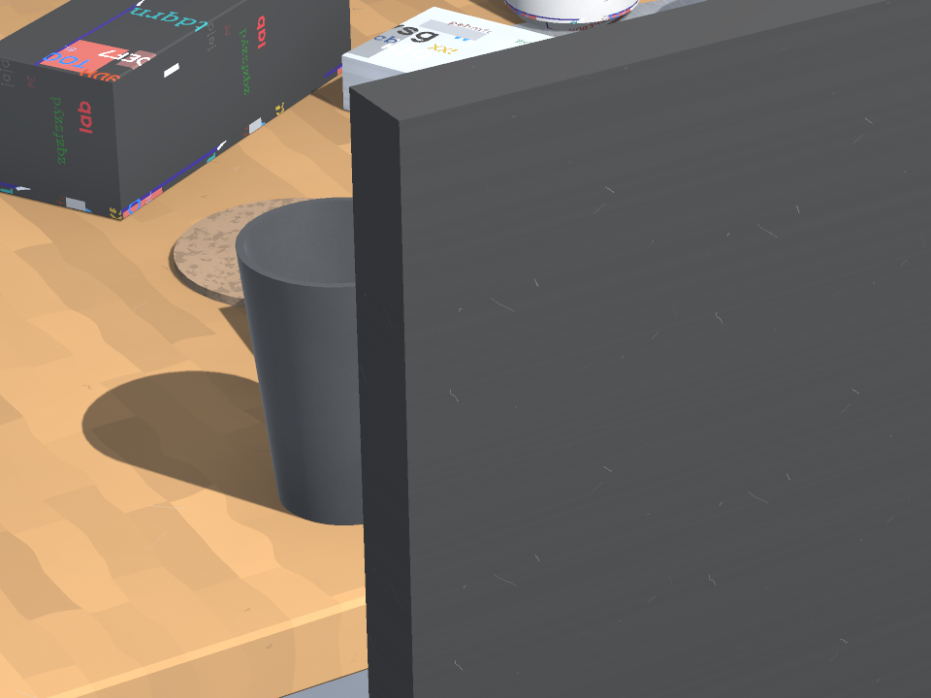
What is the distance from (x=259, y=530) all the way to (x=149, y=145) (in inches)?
11.18

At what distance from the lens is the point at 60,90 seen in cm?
137.2

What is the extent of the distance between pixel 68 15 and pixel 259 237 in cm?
30.3

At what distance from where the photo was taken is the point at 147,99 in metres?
1.383

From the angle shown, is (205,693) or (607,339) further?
(205,693)

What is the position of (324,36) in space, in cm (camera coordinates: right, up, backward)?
(-6.4, 14.3, -150.3)

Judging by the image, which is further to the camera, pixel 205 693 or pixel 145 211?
pixel 145 211

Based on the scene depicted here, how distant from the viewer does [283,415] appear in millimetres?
1145

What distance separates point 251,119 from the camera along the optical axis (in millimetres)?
1462

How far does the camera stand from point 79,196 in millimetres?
1392

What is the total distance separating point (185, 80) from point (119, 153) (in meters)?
0.053

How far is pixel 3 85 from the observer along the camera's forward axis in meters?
1.387

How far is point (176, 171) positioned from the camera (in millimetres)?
1416

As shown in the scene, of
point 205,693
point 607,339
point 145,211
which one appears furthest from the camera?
point 145,211

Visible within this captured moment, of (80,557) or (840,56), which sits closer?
(840,56)

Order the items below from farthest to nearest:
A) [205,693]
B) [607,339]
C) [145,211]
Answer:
[145,211] → [205,693] → [607,339]

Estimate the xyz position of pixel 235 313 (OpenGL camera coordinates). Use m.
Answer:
(-0.092, 0.014, -1.309)

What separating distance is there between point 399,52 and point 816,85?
2.619 ft

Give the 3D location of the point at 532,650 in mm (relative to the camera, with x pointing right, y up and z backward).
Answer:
(15, -65, -709)

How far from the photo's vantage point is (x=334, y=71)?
1518 millimetres

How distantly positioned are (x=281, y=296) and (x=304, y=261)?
0.194 ft

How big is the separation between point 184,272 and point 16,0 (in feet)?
1.086

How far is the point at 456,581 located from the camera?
0.690 m
